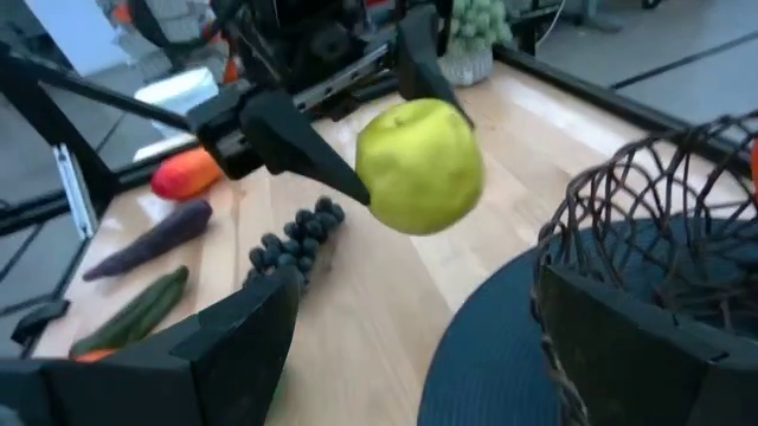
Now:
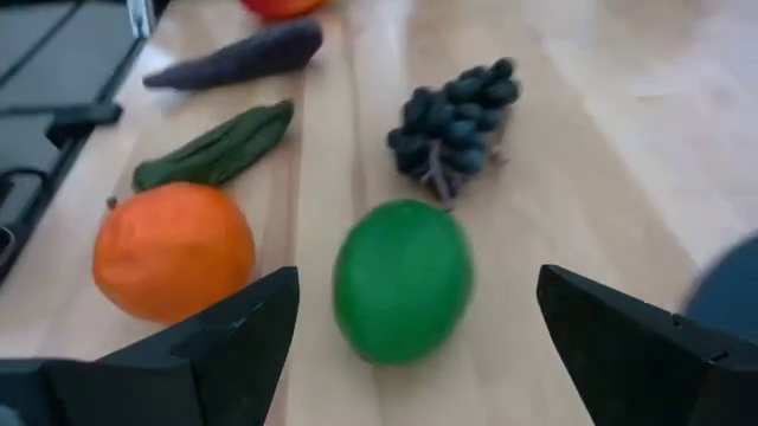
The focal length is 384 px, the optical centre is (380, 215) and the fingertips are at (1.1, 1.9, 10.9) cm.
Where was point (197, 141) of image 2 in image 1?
[116, 315]
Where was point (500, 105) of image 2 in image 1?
[317, 233]
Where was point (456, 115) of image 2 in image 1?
[281, 251]
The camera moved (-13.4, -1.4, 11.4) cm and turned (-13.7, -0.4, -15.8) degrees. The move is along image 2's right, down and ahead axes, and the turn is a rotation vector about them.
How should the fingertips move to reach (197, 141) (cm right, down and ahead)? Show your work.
Match in image 1: (116, 315)
Lens distortion: small
Corrected for the turn = (116, 315) rotated by (13.7, 0.4, 15.8) degrees = (118, 149)
Parallax in x = 118 − 197 = -79 px
Pixels from centre = 118 − 380 = -262 px
Depth = (focal length × move right − pixels from centre × move ahead) / parallax = (384 × (-13.4) − (-262) × 11.4) / (-79) = (-5145.6 − (-2986.8)) / (-79) = -2158.8 / (-79) = 27.3 cm
Right of the camera = (x − centre x) × depth / focal length = (197 − 380) × 27.3 / 384 = -13.0 cm
Down from the camera = (y − centre y) × depth / focal length = (141 − 215) × 27.3 / 384 = -5.3 cm
From the fingertips = (right, down, depth) − fingertips = (-13.0, -5.3, 27.3) − (1.1, 1.9, 10.9) = (-14.1, -7.2, 16.4) cm
Is that point where the fingertips would close? no
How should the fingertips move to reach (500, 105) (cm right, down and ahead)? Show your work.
Match in image 1: (317, 233)
Lens distortion: small
Corrected for the turn = (317, 233) rotated by (13.7, 0.4, 15.8) degrees = (329, 123)
Parallax in x = 329 − 500 = -171 px
Pixels from centre = 329 − 380 = -51 px
Depth = (focal length × move right − pixels from centre × move ahead) / parallax = (384 × (-13.4) − (-51) × 11.4) / (-171) = (-5145.6 − (-581.4)) / (-171) = -4564.2 / (-171) = 26.7 cm
Right of the camera = (x − centre x) × depth / focal length = (500 − 380) × 26.7 / 384 = 8.3 cm
Down from the camera = (y − centre y) × depth / focal length = (105 − 215) × 26.7 / 384 = -7.6 cm
From the fingertips = (right, down, depth) − fingertips = (8.3, -7.6, 26.7) − (1.1, 1.9, 10.9) = (7.2, -9.5, 15.8) cm
Is that point where the fingertips would close? no
